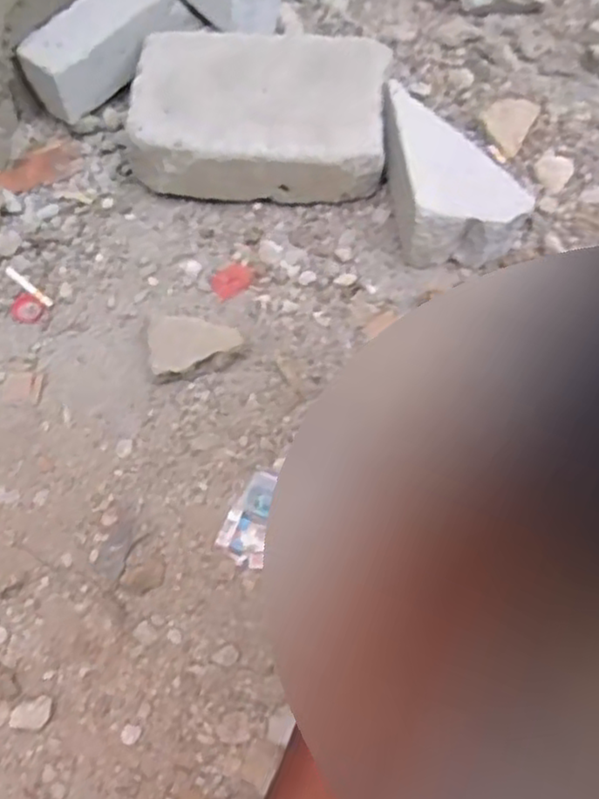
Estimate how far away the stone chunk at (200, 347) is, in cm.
69.3
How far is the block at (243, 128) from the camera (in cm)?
80.5
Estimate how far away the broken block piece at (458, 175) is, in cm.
76.1
